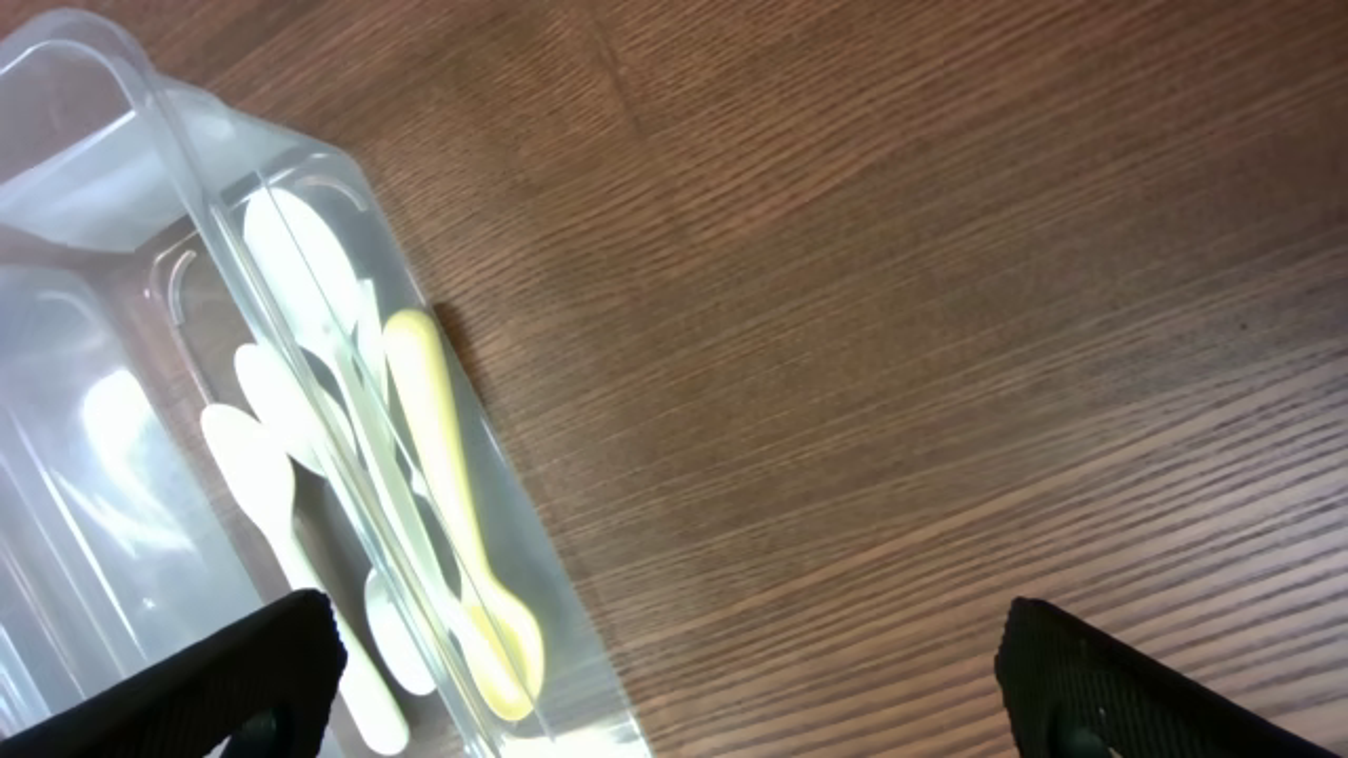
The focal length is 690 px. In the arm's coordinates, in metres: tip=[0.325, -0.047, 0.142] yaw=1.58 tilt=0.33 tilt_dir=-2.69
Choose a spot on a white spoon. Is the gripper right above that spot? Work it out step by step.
White spoon: at (245, 451)
Where the gripper would land: (732, 419)
Gap right in the picture: about -0.187 m
Gap up in the picture: about -0.016 m
Picture right, in the arm's axes = (cos(yaw), sin(yaw)) = (cos(1.58), sin(1.58)) = (-0.009, 1.000)
Picture up, in the arm's axes = (-sin(yaw), cos(yaw)) = (-1.000, -0.009)
Move = gap right * picture right + gap up * picture up = -0.187 * (-0.009, 1.000) + (-0.016) * (-1.000, -0.009) = (0.018, -0.187) m
Target = tip + move = (0.325, -0.047) + (0.018, -0.187) = (0.343, -0.234) m
Distance to move = sqrt(0.018^2 + (-0.187)^2) = 0.188 m
Lined up (within 0.02 m)? 0.188 >= 0.02, so no
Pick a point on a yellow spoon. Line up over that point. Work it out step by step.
Yellow spoon: at (502, 617)
Where the gripper would land: (732, 419)
Gap right in the picture: about -0.084 m
Gap up in the picture: about -0.074 m
Picture right, in the arm's axes = (cos(yaw), sin(yaw)) = (cos(1.58), sin(1.58)) = (-0.009, 1.000)
Picture up, in the arm's axes = (-sin(yaw), cos(yaw)) = (-1.000, -0.009)
Move = gap right * picture right + gap up * picture up = -0.084 * (-0.009, 1.000) + (-0.074) * (-1.000, -0.009) = (0.075, -0.083) m
Target = tip + move = (0.325, -0.047) + (0.075, -0.083) = (0.400, -0.130) m
Distance to move = sqrt(0.075^2 + (-0.083)^2) = 0.112 m
Lined up already (within 0.02 m)? 0.112 >= 0.02, so no
